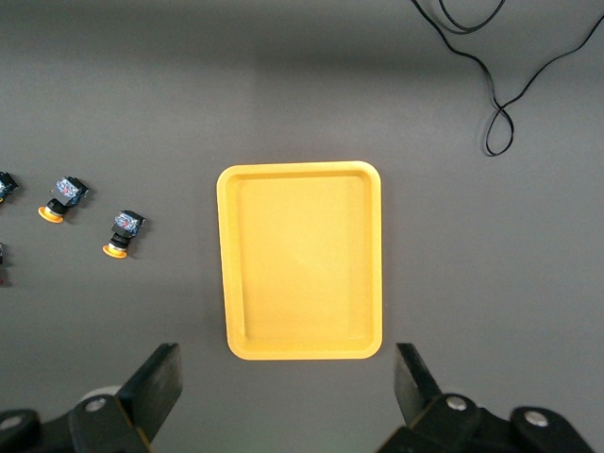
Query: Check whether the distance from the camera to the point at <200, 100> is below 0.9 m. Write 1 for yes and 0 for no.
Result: 1
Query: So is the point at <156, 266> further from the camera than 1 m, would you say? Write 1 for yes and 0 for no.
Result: 0
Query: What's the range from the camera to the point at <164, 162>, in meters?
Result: 0.625 m
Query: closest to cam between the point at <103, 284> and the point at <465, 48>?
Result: the point at <465, 48>
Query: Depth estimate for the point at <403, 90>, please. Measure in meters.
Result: 0.587 m
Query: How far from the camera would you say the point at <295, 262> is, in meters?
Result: 0.631 m
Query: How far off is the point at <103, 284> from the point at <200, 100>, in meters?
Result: 0.374 m
